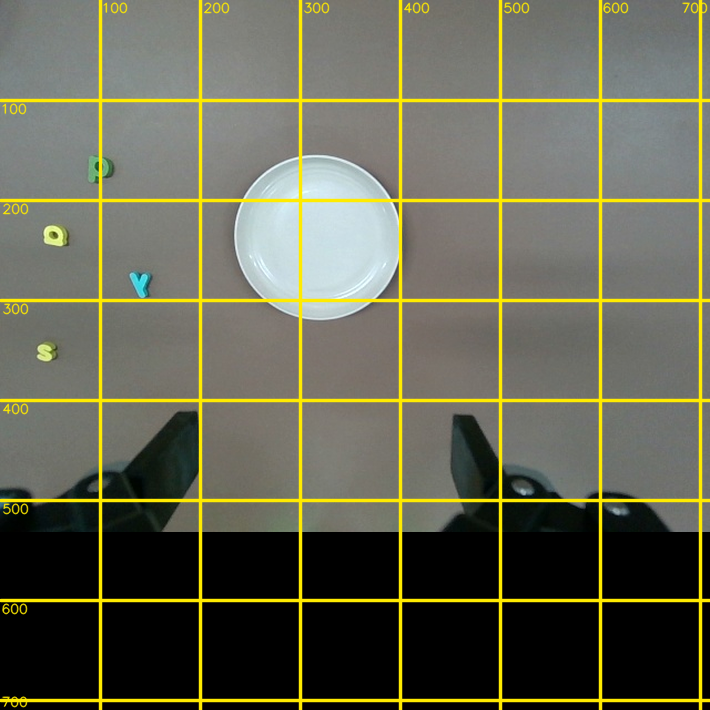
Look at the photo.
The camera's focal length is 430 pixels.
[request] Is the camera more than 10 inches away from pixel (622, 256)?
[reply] Yep.
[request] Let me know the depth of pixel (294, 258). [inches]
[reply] 21.1 inches.
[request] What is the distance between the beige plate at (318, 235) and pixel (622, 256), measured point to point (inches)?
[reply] 14.9 inches.
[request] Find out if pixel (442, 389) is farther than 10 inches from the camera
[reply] Yep.
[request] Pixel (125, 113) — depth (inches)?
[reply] 19.9 inches.
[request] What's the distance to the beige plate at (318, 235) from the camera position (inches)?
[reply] 20.8 inches.
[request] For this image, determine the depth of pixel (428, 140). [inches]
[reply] 19.8 inches.
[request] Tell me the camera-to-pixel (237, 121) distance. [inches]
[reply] 19.8 inches.
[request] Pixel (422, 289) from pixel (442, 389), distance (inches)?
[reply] 5.6 inches.
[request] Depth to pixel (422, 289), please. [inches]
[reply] 21.5 inches.
